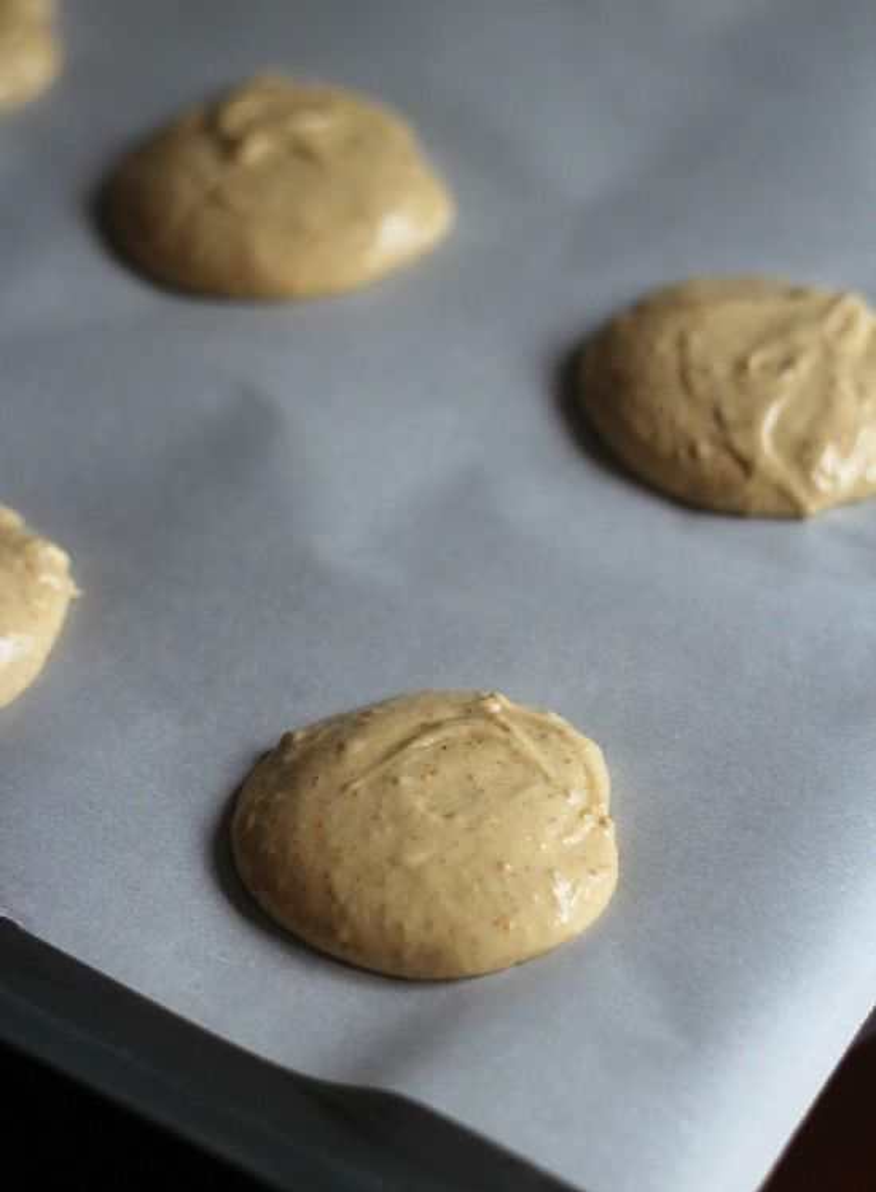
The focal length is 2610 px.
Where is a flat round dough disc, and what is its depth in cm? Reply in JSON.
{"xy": [432, 834], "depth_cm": 35.9}
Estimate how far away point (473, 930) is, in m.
0.349
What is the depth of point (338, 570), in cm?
41.6
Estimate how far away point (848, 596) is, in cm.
40.8
